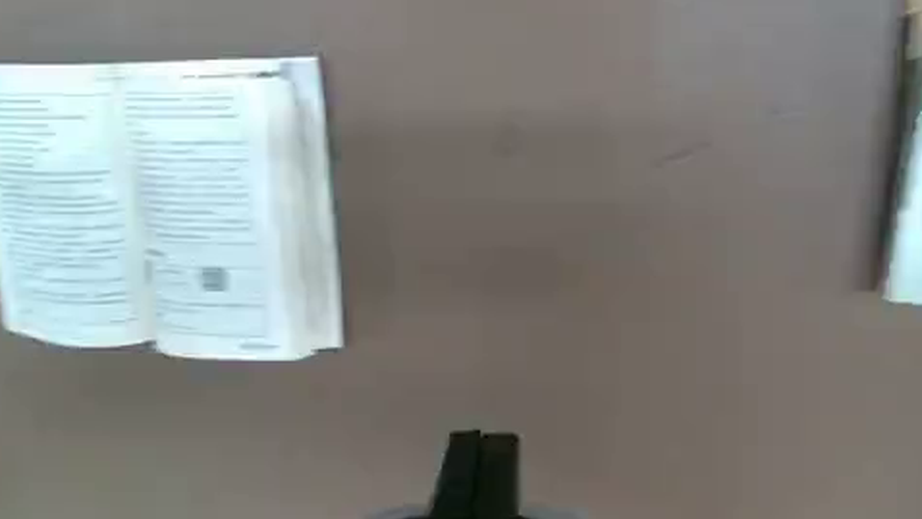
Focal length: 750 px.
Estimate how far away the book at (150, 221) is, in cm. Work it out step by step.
Real size ≈ 23.6 cm
Endpoints: (147, 65), (153, 342)
Apparent size = √((153 − 147)² + (342 − 65)²) = 277 px
Depth = focal length × real size / apparent size = 750 × 23.6 / 277 = 63.9 cm
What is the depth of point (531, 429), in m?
0.608
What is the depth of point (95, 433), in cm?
70.2
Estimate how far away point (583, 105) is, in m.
0.545
